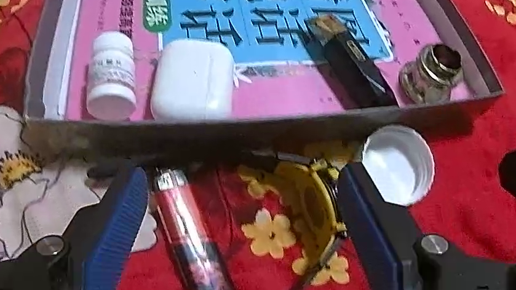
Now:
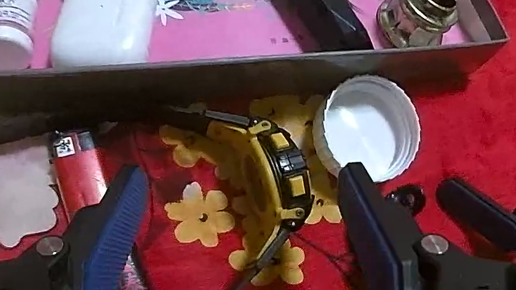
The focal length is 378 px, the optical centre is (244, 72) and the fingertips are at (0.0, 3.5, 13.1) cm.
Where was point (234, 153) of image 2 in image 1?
[294, 185]
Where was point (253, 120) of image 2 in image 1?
[313, 159]
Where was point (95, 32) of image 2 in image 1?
[191, 93]
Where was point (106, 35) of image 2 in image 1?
[199, 96]
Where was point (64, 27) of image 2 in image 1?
[164, 88]
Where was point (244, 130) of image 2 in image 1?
[306, 167]
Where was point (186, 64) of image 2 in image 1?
[259, 119]
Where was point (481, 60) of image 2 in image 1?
[482, 110]
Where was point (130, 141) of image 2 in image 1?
[214, 178]
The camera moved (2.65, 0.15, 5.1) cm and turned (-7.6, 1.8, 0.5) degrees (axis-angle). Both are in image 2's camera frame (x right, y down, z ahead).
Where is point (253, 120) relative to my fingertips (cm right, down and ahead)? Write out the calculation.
In image 1: (313, 159)
Lens distortion: small
Corrected for the turn = (313, 159) rotated by (7.6, -1.8, -0.5) degrees = (300, 107)
Parallax in x = 300 - 253 = 47 px
Pixels from centre = 300 - 244 = 56 px
Depth = (focal length * move right - pixels from centre * move ahead) / parallax = (378 * 2.65 - 56 * 5.1) / 47 = (1001.7 - 285.6) / 47 = 716.1 / 47 = 15.2 cm
Right of the camera = (x - centre x) * depth / focal length = (253 - 244) * 15.2 / 378 = 0.4 cm
Down from the camera = (y - centre y) * depth / focal length = (120 - 72) * 15.2 / 378 = 1.9 cm
Offset = (right, down, depth) - fingertips = (0.4, 1.9, 15.2) - (0.0, 3.5, 13.1) = (0.4, -1.6, 2.1) cm
Between the fingers? no
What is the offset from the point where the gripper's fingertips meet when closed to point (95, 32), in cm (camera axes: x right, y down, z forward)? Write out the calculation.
In image 1: (191, 93)
Lens distortion: too large to triangulate
Depth by eye ~ 14.5 cm
Right of the camera ~ -6.1 cm
Down from the camera ~ -1.6 cm
Offset = (right, down, depth) - fingertips = (-6.1, -1.6, 14.5) - (0.0, 3.5, 13.1) = (-6.1, -5.1, 1.4) cm
Between the fingers? no
